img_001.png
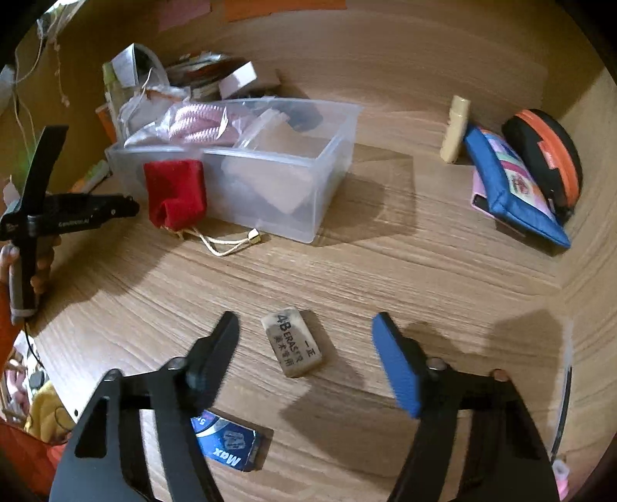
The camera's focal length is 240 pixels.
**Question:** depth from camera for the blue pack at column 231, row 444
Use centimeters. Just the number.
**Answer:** 9.2

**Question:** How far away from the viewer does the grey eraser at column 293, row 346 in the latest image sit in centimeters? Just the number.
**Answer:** 12.8

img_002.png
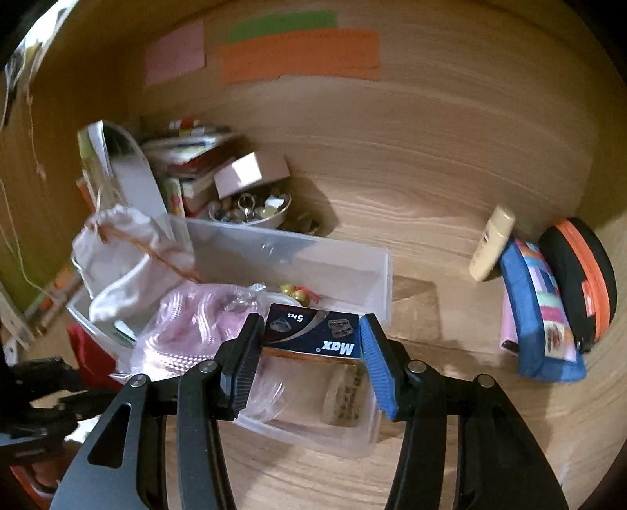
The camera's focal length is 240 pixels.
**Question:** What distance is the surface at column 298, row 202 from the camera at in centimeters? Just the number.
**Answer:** 34.5

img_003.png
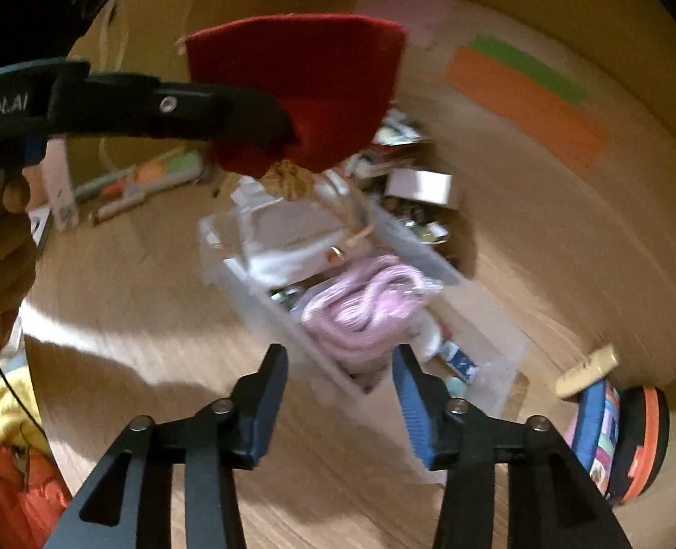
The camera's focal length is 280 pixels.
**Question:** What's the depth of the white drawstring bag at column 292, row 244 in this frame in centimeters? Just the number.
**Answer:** 20.6

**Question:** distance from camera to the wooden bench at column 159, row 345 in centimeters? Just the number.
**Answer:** 20.1

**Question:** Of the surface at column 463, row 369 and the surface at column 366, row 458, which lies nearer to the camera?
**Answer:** surface at column 366, row 458

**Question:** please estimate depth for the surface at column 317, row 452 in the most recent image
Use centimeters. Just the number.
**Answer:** 18.4

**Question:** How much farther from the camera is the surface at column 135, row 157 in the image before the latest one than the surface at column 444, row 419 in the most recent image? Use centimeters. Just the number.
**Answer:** 14.2

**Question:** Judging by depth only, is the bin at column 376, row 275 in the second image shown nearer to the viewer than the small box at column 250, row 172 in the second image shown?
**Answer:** Yep

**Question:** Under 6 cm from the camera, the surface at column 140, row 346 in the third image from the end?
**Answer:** Nope

